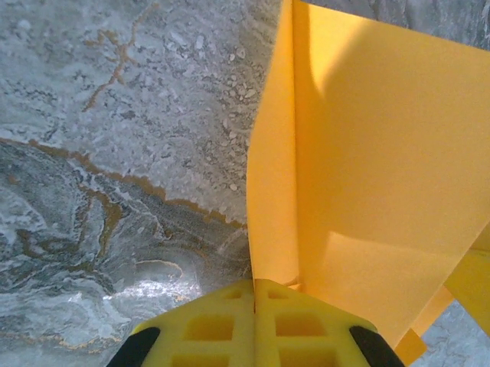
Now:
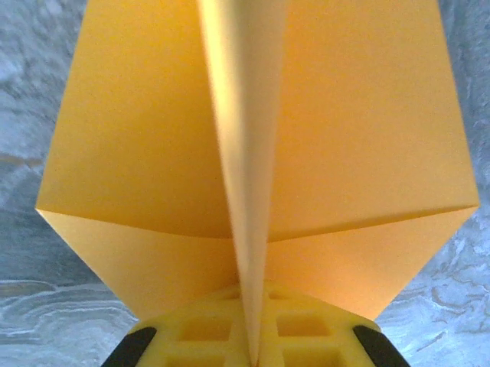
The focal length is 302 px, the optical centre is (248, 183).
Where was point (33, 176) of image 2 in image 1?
[242, 235]
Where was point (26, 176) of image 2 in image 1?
[239, 235]
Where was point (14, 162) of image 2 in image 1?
[237, 226]
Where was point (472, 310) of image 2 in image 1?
[439, 349]
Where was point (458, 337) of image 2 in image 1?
out of view
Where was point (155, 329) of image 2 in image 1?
on the gripper
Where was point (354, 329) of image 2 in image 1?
on the gripper
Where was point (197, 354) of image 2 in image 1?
on the gripper
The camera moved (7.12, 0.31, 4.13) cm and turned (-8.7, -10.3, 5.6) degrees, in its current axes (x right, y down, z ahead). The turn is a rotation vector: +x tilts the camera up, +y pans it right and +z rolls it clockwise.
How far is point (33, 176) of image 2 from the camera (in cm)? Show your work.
Same point in image 1: (242, 235)
Lens distortion: small
With the camera's turn undone = (242, 235) rotated by (8.7, 10.3, -5.6) degrees = (299, 187)
Shift in x = 299 - 33 = 266 px
Pixels from centre = 299 - 248 = 51 px
Depth = (focal length · move right - pixels from centre · move ahead) / shift = (302 · 7.12 - 51 · 4.13) / 266 = (2150.24 - 210.63) / 266 = 1939.61 / 266 = 7.3 cm
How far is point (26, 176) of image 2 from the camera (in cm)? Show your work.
Same point in image 1: (239, 235)
Lens distortion: small
With the camera's turn undone = (239, 235) rotated by (8.7, 10.3, -5.6) degrees = (296, 187)
Shift in x = 296 - 26 = 270 px
Pixels from centre = 296 - 248 = 48 px
Depth = (focal length · move right - pixels from centre · move ahead) / shift = (302 · 7.12 - 48 · 4.13) / 270 = (2150.24 - 198.24) / 270 = 1952 / 270 = 7.2 cm
